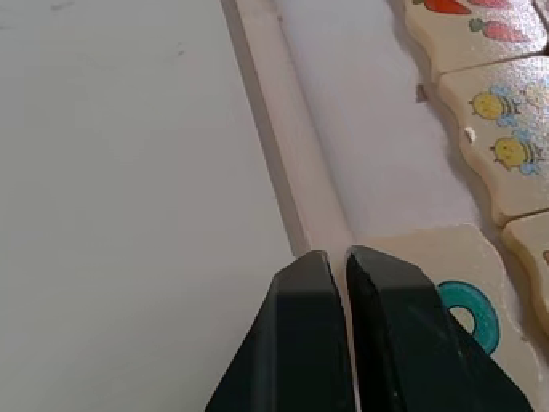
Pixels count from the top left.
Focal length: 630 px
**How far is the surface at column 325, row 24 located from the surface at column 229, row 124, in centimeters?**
approx. 3.5 centimeters

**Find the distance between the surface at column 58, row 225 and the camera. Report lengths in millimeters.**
approx. 129 millimeters

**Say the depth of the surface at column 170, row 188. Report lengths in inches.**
approx. 5.2 inches

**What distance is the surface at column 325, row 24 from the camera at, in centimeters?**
approx. 15.0 centimeters

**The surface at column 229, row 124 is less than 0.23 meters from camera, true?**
yes

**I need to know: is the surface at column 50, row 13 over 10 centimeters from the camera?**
yes

